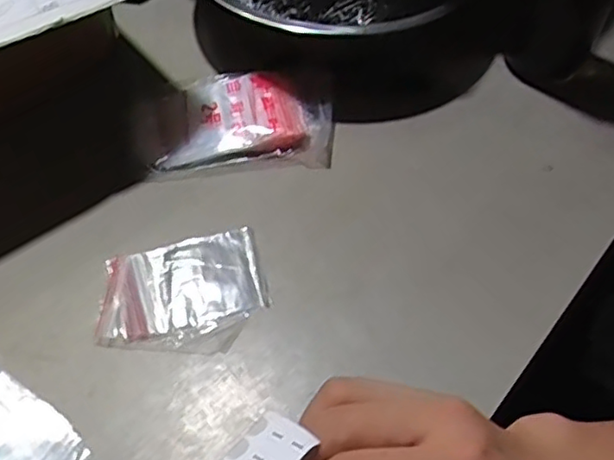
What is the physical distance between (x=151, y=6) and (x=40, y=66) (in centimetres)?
14.5

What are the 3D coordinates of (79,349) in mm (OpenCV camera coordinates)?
(-136, 72, 389)

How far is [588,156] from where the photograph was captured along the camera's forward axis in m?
0.523

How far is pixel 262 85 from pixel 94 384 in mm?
257

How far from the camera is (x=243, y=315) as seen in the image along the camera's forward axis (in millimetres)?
401

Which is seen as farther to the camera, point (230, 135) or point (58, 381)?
point (230, 135)

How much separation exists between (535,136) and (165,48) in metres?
0.324

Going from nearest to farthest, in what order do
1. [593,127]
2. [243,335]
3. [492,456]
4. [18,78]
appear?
[492,456] < [243,335] < [18,78] < [593,127]

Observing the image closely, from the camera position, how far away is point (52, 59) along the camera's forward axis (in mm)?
497

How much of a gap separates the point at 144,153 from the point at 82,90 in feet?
0.245

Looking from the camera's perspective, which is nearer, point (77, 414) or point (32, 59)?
point (77, 414)

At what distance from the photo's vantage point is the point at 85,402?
371 millimetres

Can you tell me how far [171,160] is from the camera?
47.4 cm

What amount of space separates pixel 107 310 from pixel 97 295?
0.047 feet

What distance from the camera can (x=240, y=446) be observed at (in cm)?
26.3

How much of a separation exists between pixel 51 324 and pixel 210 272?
0.333ft

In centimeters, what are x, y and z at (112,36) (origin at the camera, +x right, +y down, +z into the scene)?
(-16.2, -16.1, 54.1)

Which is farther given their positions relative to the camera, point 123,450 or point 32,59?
point 32,59

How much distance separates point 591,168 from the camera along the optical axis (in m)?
0.522

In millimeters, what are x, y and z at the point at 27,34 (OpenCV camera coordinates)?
(-163, -114, 379)

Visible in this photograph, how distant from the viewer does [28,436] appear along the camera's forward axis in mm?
357

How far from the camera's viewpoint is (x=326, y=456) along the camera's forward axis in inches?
10.04

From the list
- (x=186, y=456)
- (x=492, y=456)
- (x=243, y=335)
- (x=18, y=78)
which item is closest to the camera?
(x=492, y=456)
